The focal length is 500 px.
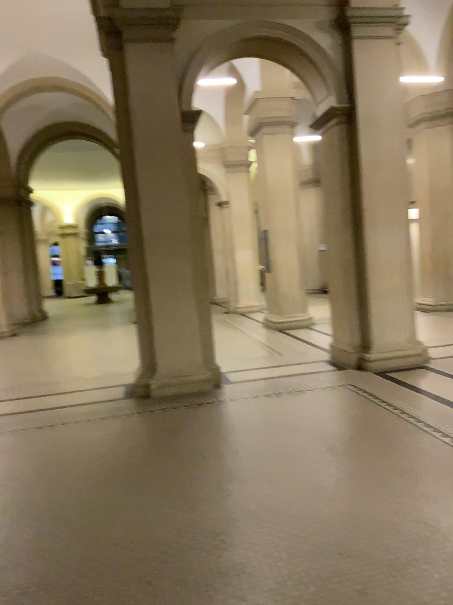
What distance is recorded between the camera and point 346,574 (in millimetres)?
2289

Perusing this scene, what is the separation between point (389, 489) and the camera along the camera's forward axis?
3.06m

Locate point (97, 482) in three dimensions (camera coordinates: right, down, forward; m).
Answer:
(-0.91, 1.31, 3.54)

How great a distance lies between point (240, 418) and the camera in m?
4.70

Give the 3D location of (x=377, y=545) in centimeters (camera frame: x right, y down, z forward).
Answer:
(75, 124, 249)

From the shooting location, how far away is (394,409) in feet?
15.1

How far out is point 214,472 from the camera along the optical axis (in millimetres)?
3531

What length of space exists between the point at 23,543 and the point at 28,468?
47.0 inches

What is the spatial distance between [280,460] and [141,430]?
1496mm

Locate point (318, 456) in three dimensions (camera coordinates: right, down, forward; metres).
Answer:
(0.68, 1.17, 3.66)

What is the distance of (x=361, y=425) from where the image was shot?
13.9 feet

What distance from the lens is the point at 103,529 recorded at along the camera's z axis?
2871 millimetres

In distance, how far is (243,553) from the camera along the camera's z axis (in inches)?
99.8

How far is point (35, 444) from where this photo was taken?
14.6 feet
